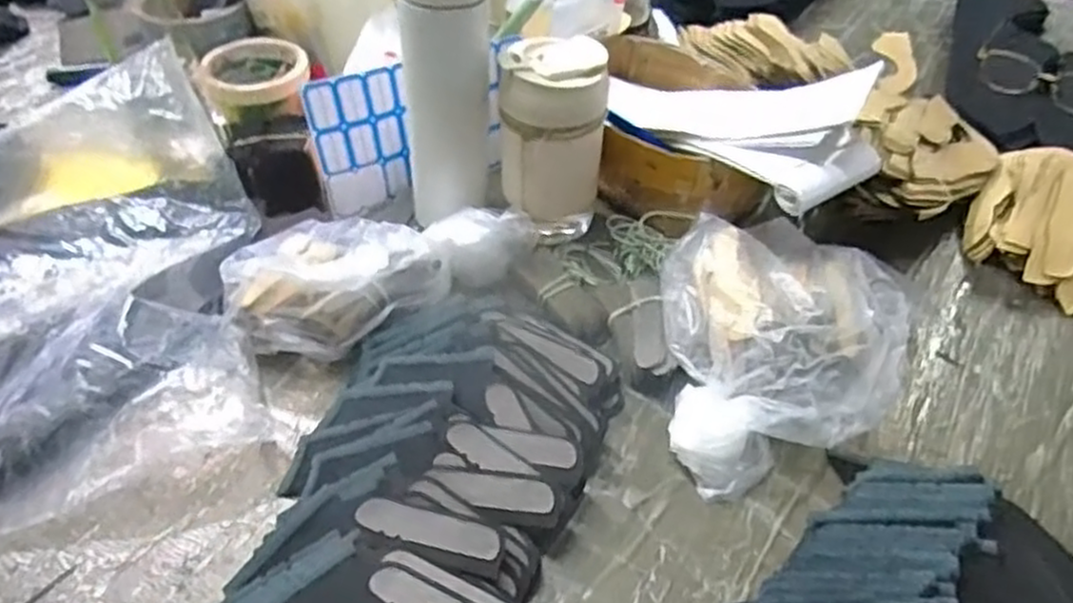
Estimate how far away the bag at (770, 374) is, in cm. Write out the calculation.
Edge pixels: (708, 214), (708, 499)
Physical size ≈ 19.8 cm
Size in pixels = 499 - 214 = 285 px
Focal length ≈ 760 px
Distance from the camera = focal length · physical size / size in pixels = 760 · 19.8 / 285 = 52.8 cm
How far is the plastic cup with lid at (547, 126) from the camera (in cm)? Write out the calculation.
Edge pixels: (554, 37), (554, 243)
Physical size ≈ 16.6 cm
Size in pixels = 243 - 37 = 206 px
Distance from the camera = focal length · physical size / size in pixels = 760 · 16.6 / 206 = 61.2 cm
